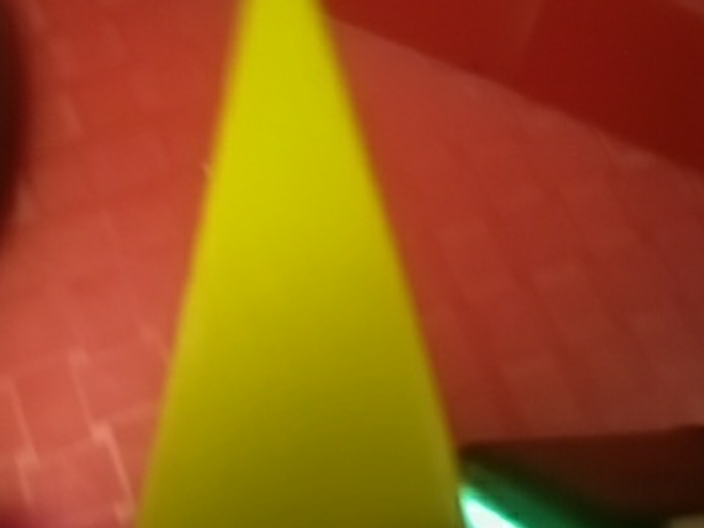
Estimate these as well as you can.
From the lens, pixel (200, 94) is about 3.1 inches away.
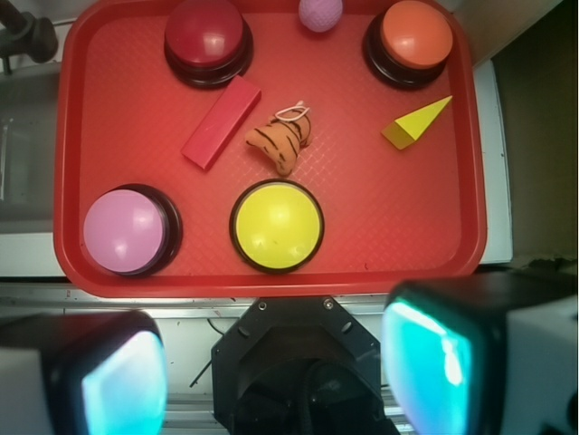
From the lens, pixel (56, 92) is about 11.4 inches away.
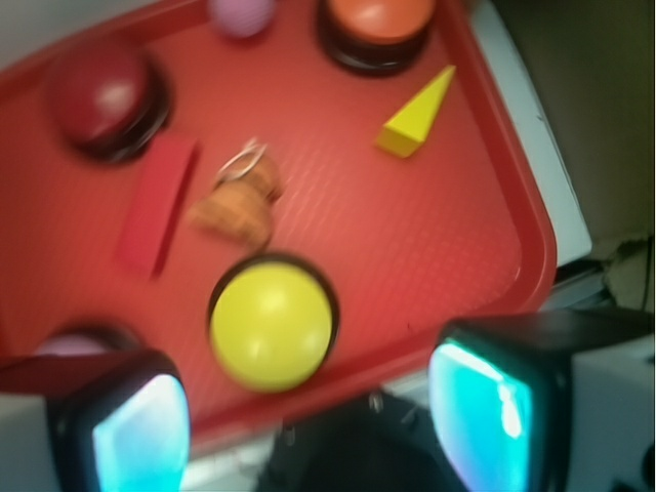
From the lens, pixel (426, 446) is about 8.1 inches away.
